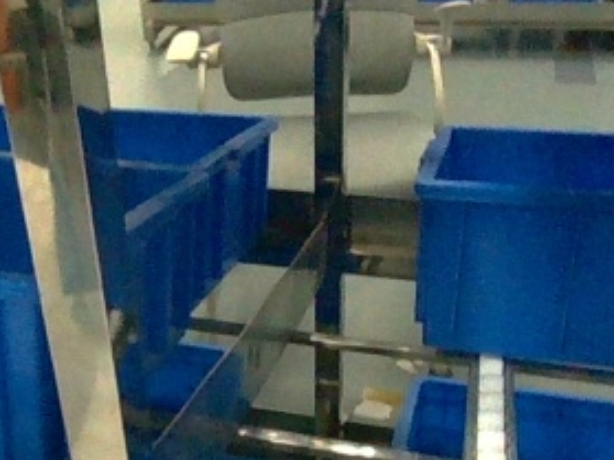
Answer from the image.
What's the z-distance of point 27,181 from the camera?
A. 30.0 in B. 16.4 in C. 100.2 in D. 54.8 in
B

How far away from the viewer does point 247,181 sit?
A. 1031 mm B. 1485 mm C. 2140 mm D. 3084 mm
A

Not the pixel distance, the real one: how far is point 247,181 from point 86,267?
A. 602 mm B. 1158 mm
A

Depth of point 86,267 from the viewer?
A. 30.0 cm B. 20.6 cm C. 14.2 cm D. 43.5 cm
D

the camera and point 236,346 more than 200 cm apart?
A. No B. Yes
A

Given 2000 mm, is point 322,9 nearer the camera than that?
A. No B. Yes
B

